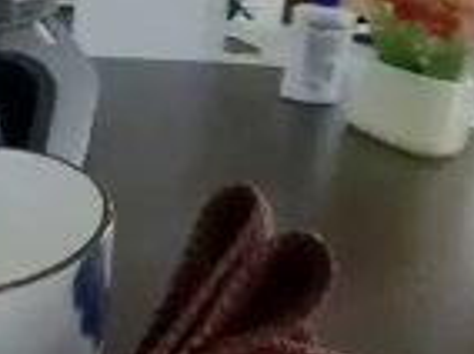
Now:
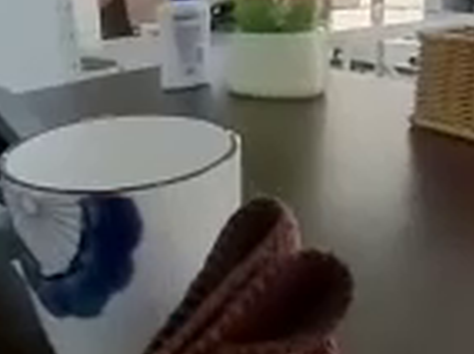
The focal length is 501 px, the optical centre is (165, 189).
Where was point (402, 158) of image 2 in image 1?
out of view
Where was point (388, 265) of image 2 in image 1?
out of view
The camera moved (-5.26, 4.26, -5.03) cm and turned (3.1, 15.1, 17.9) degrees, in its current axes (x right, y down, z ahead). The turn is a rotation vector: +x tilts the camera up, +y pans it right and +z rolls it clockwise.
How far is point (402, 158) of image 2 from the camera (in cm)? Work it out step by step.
Same point in image 1: out of view, so can't triangulate
Estimated depth ≈ 38.9 cm
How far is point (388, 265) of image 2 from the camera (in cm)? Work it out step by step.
Same point in image 1: out of view, so can't triangulate
Estimated depth ≈ 25.6 cm
